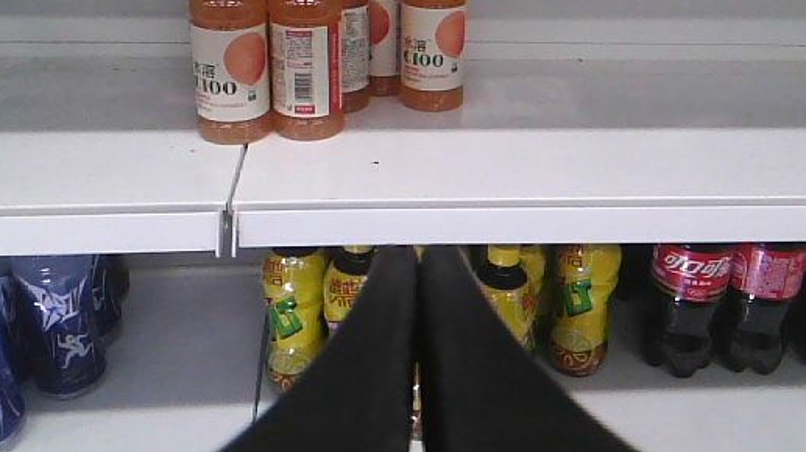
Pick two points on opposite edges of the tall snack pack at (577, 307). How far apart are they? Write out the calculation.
Actual span ≈ 5.7 cm
Opposite edges: (554, 305), (608, 311)
Apparent span = sqrt((608 - 554)^2 + (311 - 305)^2) = 54 px
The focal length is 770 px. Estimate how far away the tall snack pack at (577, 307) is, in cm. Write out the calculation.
Depth = focal length * actual span / apparent span = 770 * 5.7 / 54 = 81.3 cm
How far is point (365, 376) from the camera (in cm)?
8.0
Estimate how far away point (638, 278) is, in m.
0.893
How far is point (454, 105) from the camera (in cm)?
76.0
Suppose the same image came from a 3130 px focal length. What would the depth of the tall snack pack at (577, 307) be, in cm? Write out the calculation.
Depth = focal length * actual span / apparent span = 3130 * 5.7 / 54 = 330.4 cm
